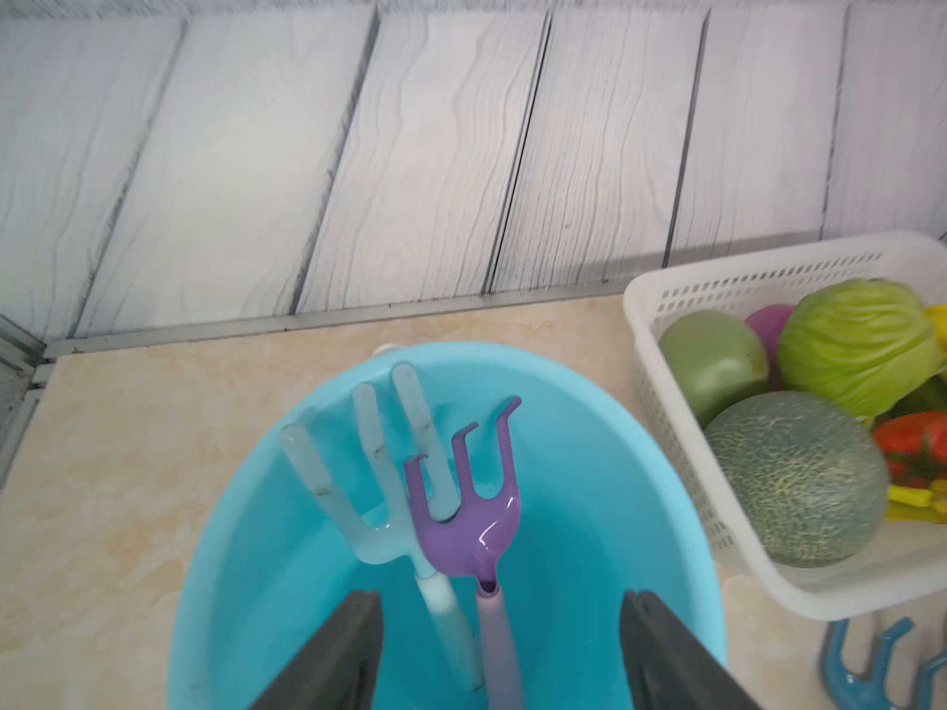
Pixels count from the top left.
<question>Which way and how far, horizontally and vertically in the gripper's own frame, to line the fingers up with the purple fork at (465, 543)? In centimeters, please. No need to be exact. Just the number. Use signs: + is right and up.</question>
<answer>[-1, -6]</answer>
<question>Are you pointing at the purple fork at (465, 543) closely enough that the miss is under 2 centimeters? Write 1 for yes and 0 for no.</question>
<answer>0</answer>
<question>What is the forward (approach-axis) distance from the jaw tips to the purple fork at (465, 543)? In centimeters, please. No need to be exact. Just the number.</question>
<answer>6</answer>
